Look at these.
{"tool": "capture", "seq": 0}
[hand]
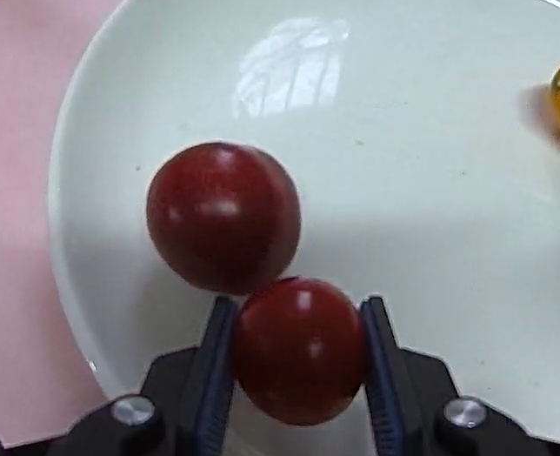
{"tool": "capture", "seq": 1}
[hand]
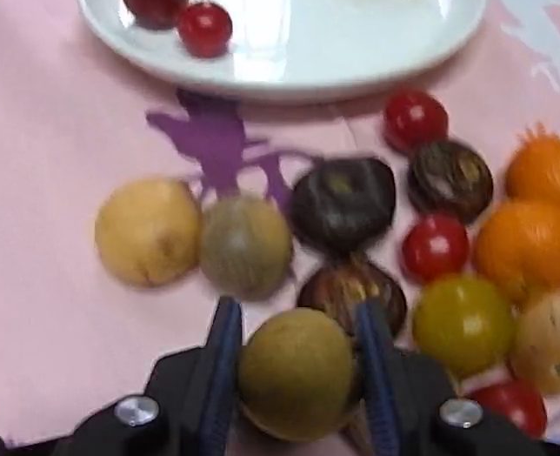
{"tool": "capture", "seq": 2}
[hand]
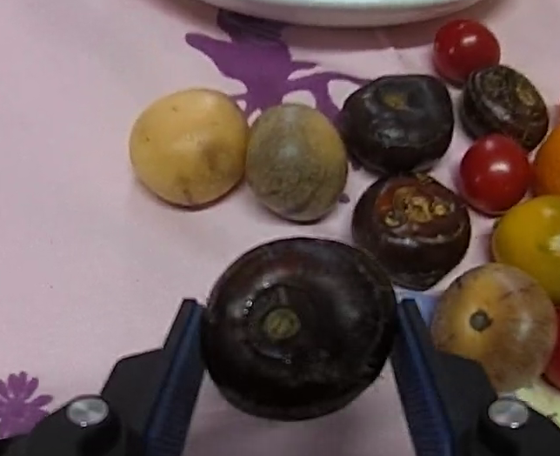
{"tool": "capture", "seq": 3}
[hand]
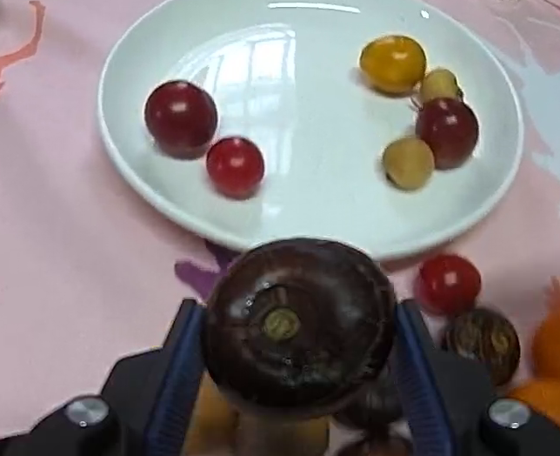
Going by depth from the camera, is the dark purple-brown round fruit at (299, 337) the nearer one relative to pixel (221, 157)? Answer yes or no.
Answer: Yes.
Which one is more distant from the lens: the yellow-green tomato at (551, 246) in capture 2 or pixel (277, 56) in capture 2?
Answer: Pixel (277, 56) in capture 2.
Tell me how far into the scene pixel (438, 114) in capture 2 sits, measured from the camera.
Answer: Approx. 19.8 centimetres.
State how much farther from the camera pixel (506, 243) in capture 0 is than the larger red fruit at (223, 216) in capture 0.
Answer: Approx. 4.1 centimetres.
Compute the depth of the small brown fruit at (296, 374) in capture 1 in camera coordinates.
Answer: Approx. 10.3 centimetres.
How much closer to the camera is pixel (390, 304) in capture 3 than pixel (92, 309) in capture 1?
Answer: 9.7 centimetres.
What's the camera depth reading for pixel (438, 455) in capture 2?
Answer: Approx. 8.0 centimetres.
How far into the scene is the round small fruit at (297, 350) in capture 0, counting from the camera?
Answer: Approx. 10.3 centimetres.
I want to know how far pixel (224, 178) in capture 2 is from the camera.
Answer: Approx. 18.9 centimetres.
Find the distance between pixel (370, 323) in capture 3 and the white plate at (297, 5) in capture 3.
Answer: Approx. 32.4 centimetres.
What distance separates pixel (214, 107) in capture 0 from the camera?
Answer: Approx. 17.7 centimetres.
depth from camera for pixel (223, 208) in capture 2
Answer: Approx. 20.1 centimetres.
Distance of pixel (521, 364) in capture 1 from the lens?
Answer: Approx. 18.2 centimetres.
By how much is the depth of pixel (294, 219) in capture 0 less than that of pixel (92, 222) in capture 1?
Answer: 9.4 centimetres.
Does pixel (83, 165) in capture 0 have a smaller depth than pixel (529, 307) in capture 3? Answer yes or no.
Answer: Yes.
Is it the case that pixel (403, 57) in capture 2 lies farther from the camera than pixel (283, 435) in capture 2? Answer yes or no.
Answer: Yes.
